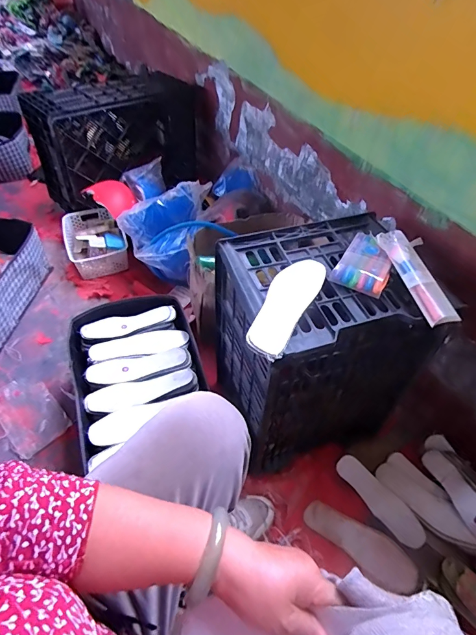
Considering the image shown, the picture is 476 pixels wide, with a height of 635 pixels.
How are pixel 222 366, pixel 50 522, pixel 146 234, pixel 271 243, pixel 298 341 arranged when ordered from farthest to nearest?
pixel 146 234
pixel 222 366
pixel 271 243
pixel 298 341
pixel 50 522

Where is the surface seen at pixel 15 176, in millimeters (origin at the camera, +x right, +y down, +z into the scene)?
(-1001, -635, 1703)

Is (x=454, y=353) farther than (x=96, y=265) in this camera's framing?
No

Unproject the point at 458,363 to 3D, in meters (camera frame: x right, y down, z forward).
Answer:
(0.469, 0.098, 0.803)

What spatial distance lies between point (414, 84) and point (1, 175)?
1.705 metres

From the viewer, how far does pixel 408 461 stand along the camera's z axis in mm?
894

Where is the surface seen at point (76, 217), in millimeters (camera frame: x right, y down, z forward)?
(-603, -372, 1414)

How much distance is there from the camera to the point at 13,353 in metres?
1.085

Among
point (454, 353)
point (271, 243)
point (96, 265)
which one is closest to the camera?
point (271, 243)

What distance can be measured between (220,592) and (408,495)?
0.686m

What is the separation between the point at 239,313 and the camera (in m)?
0.705

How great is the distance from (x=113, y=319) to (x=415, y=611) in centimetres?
85.5

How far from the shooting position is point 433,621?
0.912 feet

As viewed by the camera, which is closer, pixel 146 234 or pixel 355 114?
pixel 355 114

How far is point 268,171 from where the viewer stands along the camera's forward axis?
1.268 m

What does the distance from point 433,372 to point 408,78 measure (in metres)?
1.002

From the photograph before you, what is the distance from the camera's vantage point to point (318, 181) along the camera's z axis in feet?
3.439

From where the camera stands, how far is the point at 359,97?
1.330m

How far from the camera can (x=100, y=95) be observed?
1.357 metres

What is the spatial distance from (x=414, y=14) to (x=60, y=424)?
153.8 centimetres

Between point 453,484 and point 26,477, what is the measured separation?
844mm

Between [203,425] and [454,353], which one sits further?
[454,353]

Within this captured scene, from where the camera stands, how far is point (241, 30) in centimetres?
111.0
